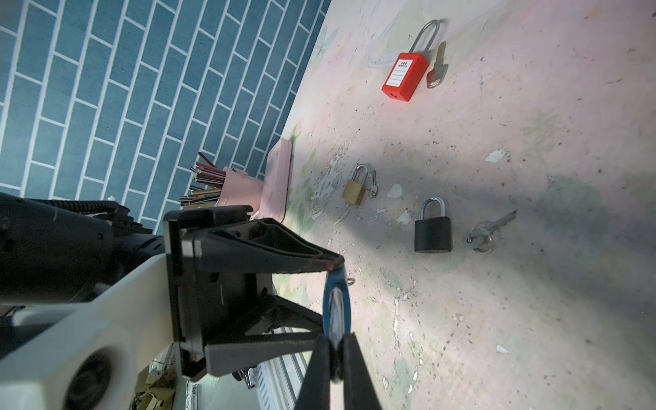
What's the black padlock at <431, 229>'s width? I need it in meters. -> 0.031 metres
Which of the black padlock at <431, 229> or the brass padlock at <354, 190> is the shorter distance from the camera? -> the black padlock
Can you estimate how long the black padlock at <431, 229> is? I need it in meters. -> 0.054 metres
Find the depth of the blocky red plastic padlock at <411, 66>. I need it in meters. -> 0.271 metres
